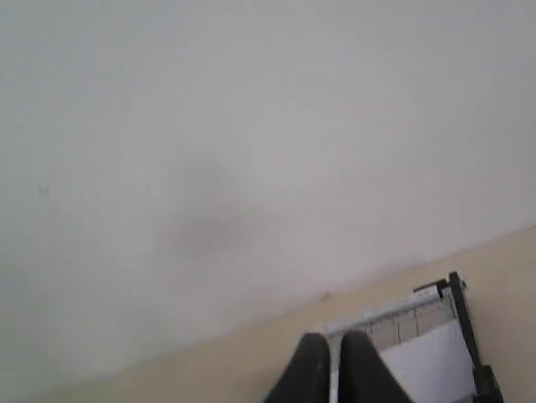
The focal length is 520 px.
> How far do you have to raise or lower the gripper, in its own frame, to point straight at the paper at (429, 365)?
21.3cm down.
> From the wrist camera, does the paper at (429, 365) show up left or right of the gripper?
Right.
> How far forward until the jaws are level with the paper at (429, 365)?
Approximately 30.7cm.
